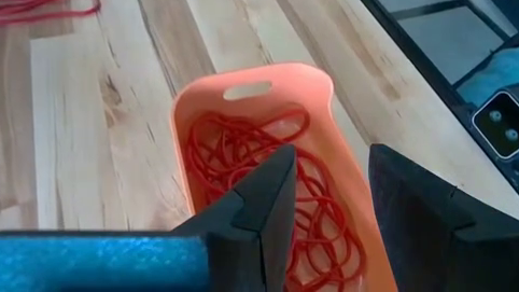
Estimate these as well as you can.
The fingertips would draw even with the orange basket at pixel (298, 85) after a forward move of 134 millimeters.
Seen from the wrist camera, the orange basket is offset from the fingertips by 15 millimeters left.
